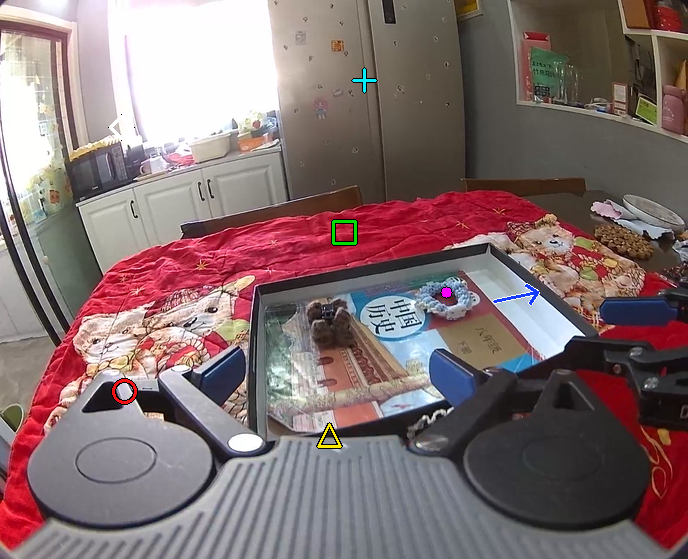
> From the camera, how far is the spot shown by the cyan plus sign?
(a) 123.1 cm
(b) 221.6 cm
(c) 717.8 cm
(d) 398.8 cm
a
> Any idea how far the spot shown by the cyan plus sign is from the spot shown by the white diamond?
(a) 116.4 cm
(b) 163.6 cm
b
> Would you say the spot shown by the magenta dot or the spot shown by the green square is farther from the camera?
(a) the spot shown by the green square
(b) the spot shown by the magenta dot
a
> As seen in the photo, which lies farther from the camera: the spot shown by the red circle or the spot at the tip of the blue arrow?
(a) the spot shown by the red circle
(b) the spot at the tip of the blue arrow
b
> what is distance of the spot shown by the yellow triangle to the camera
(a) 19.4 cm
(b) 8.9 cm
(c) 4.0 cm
a
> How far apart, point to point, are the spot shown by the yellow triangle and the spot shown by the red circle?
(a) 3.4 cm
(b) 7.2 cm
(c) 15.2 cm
c
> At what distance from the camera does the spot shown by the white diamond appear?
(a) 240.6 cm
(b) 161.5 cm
b
